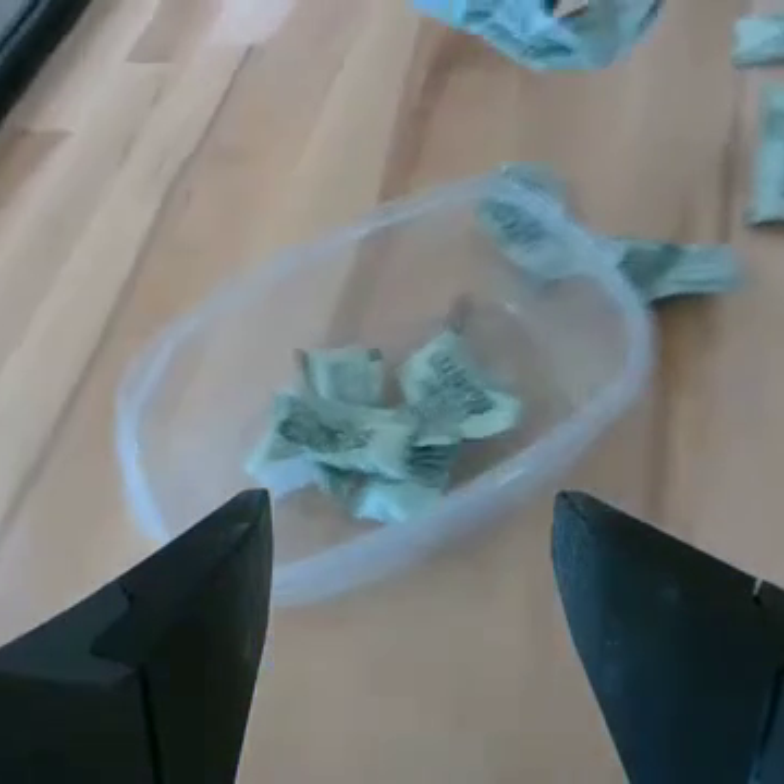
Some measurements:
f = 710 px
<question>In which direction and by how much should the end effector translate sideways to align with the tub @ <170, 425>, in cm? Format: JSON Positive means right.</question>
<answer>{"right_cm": -7.5}</answer>
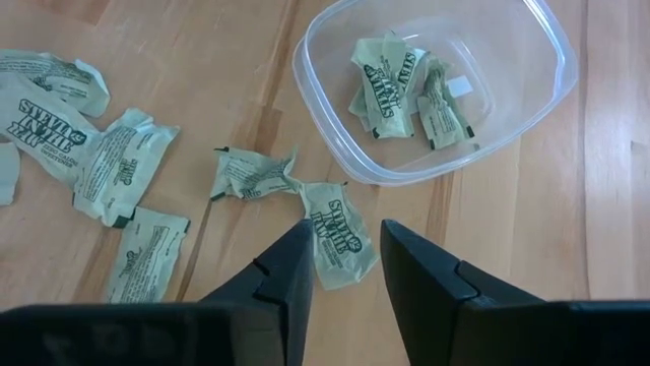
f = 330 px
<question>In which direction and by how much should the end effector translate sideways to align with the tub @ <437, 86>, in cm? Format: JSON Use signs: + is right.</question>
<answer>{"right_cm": 5.7}</answer>
